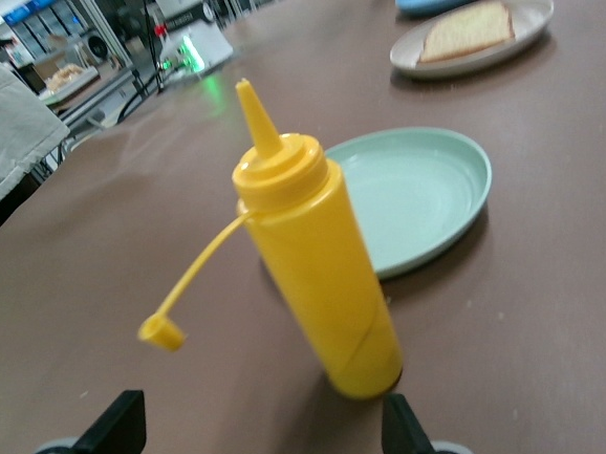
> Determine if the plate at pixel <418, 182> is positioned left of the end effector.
No.
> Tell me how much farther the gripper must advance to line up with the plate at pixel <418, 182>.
20.9 centimeters.
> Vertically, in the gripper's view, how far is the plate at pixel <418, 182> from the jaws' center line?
Up by 9.9 centimeters.
